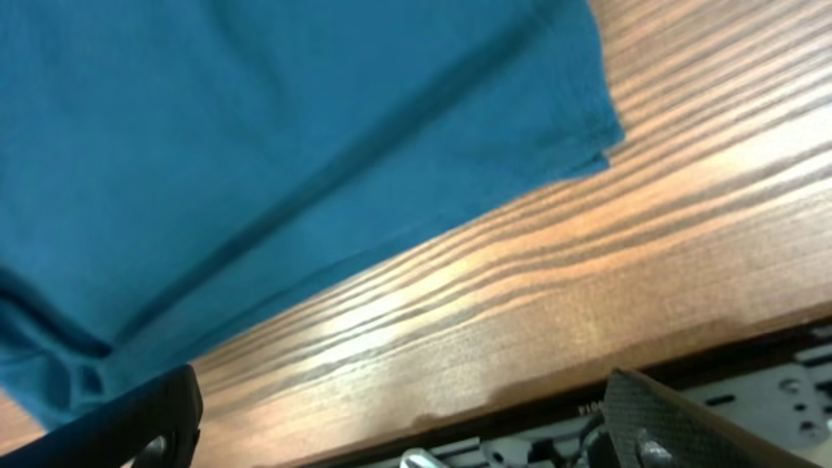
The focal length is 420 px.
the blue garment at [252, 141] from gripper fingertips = 203 millimeters
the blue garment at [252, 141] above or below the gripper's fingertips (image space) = above
